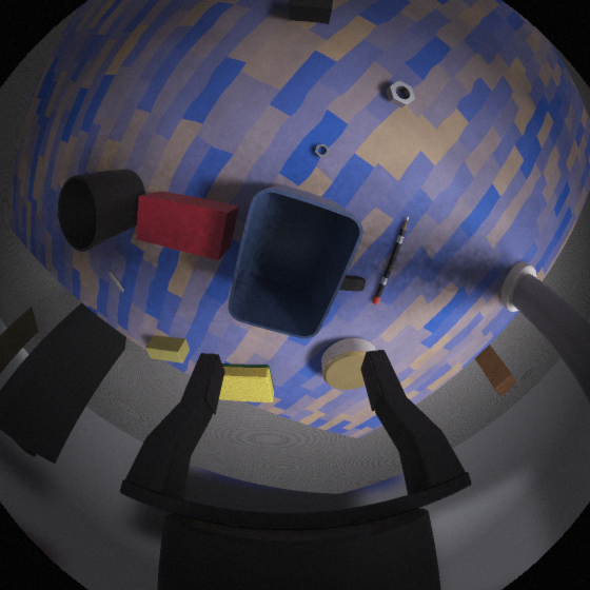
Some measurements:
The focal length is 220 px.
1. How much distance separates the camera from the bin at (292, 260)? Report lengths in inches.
9.8
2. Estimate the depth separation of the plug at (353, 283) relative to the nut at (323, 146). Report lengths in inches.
2.7
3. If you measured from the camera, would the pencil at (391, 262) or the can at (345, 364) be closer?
pencil
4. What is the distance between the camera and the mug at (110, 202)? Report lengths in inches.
6.1
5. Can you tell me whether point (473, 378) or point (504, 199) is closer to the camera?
point (504, 199)
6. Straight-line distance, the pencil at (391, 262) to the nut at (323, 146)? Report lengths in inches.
5.8
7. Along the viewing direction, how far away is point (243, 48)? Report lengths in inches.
5.0
